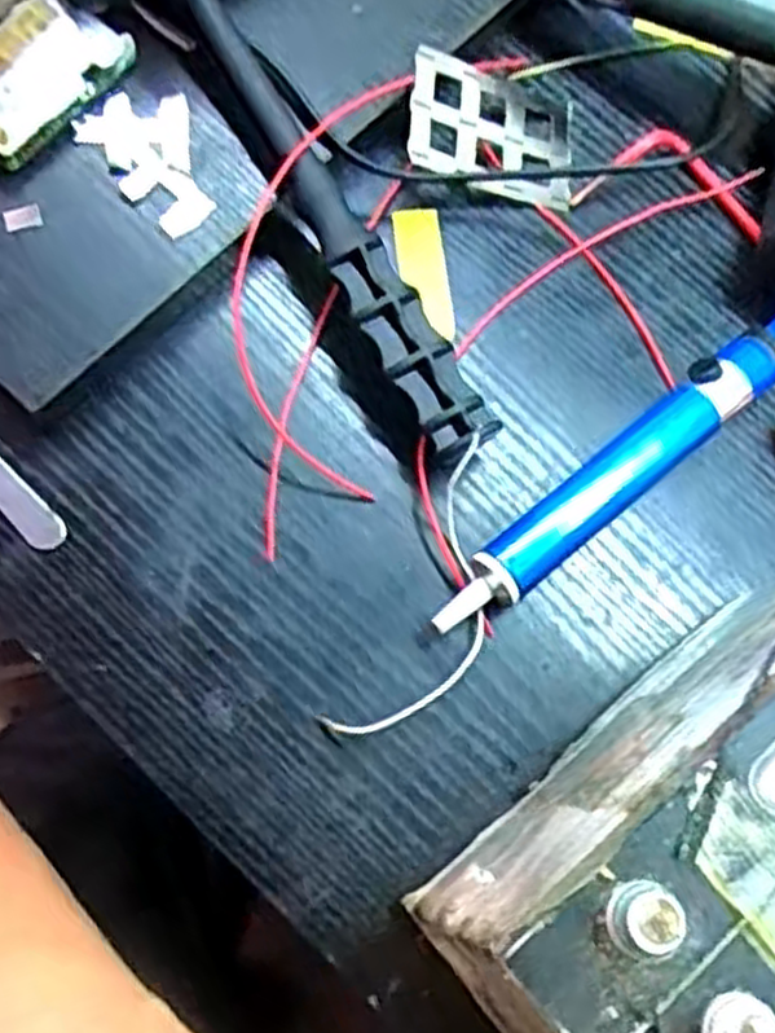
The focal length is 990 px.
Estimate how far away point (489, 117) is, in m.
0.340
